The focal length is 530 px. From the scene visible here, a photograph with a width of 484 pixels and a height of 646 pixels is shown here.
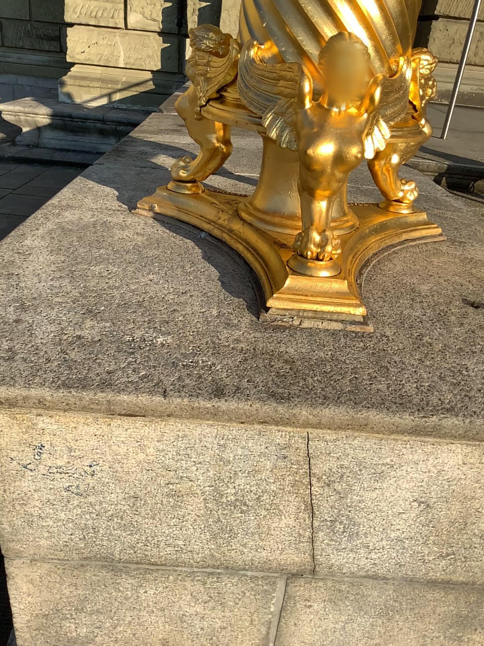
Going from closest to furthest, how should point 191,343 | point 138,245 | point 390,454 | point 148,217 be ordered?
point 191,343
point 390,454
point 138,245
point 148,217

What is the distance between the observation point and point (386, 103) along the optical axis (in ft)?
3.64

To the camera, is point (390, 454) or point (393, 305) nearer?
point (390, 454)

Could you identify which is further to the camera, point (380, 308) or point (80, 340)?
point (380, 308)

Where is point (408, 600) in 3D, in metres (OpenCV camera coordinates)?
(0.38, 0.65, 1.22)

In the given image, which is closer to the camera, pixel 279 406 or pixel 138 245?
pixel 279 406

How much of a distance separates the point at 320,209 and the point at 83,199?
832mm

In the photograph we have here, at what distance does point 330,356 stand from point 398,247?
0.64m

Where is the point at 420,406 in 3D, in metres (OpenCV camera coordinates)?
(0.28, 0.14, 0.83)

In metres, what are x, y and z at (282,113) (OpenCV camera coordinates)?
(0.08, -0.40, 1.06)

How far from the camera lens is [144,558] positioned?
1143 mm

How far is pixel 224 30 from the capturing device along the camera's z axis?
49.2 inches

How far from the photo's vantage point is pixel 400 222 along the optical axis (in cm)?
154

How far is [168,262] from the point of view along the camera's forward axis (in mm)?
1229

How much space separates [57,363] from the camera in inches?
33.3

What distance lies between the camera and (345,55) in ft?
3.02

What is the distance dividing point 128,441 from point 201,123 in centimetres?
87

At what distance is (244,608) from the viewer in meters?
1.21

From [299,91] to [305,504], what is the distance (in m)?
0.80

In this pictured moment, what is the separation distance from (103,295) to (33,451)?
33cm

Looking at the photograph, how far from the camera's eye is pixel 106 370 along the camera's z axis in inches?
33.1

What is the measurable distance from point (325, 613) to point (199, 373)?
2.42 feet

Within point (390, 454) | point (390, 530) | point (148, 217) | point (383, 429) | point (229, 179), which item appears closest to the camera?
point (383, 429)
